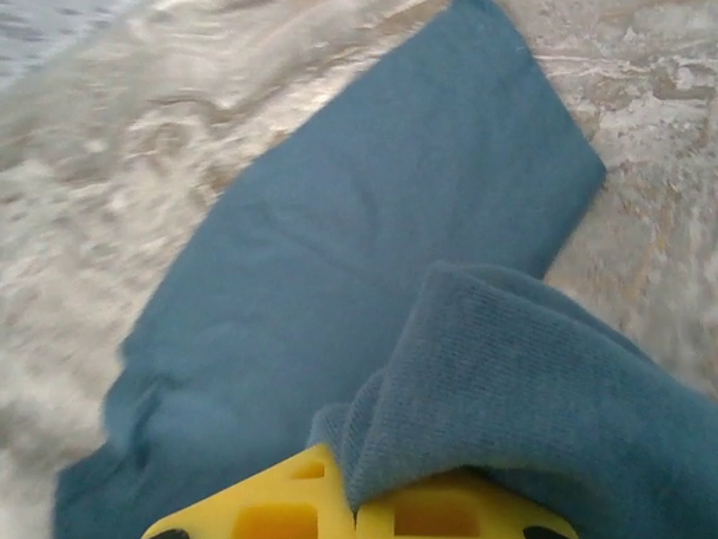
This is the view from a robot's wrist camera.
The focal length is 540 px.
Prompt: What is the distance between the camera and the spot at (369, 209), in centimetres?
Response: It's roughly 33.6 cm from the lens.

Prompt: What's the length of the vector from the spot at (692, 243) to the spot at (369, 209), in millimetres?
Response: About 172 mm.

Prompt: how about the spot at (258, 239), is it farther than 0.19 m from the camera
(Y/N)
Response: Y

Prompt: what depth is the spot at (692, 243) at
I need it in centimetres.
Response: Around 25.0 cm.

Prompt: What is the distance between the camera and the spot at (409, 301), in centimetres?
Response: Depth: 31.7 cm.

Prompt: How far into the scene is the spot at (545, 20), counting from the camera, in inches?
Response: Roughly 11.6 in from the viewpoint.

